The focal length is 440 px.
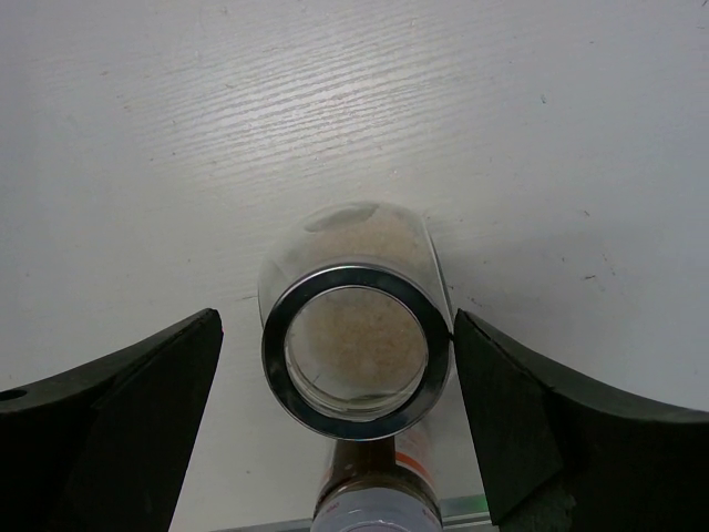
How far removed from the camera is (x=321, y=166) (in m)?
0.244

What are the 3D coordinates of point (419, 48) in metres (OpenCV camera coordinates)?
(0.034, -0.119, 0.229)

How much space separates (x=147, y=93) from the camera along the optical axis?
0.242 metres

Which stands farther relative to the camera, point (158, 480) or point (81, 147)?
point (81, 147)

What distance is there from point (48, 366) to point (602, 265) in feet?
1.144

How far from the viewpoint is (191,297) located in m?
0.264

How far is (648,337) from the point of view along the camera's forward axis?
0.830 feet

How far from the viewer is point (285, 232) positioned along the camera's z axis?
0.829 ft

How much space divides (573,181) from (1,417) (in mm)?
256

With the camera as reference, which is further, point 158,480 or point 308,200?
point 308,200

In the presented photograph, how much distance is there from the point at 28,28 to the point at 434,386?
0.941 ft

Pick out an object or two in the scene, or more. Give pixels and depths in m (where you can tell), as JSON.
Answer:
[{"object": "white wood-grain table", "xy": [332, 110], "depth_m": 0.238}, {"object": "silver ring lid", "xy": [357, 355]}]

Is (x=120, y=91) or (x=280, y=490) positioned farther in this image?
(x=280, y=490)

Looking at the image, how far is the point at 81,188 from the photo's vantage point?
0.255 meters

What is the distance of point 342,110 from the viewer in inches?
9.35

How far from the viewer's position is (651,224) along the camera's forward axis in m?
0.240

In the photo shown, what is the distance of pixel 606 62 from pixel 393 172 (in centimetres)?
12.4

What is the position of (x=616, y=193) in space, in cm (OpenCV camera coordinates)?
(14.4, -4.4, 23.7)
